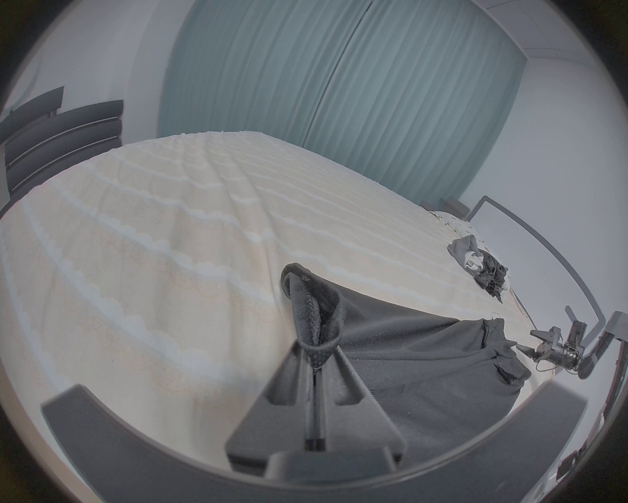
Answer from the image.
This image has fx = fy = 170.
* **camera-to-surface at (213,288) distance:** 5.1 in
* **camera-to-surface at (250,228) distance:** 8.3 in
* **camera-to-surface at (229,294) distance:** 5.3 in
